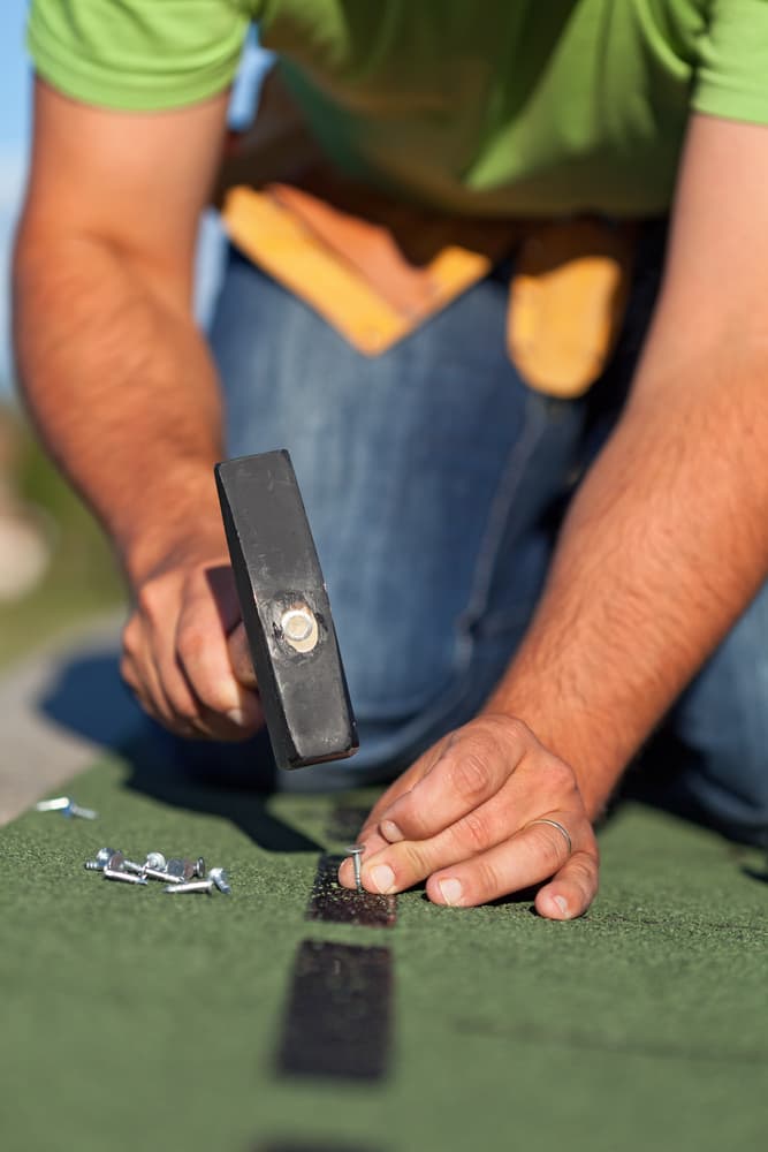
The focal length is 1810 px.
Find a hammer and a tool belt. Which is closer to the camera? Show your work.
Hammer: pixel (286, 611), depth ≈ 65.3 cm
Tool belt: pixel (420, 256), depth ≈ 108.8 cm
Compare the depths: 65.3 < 108.8
Closer to the camera: hammer
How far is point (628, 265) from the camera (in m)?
1.073
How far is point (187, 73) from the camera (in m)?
0.909
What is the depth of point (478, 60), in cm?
95.7
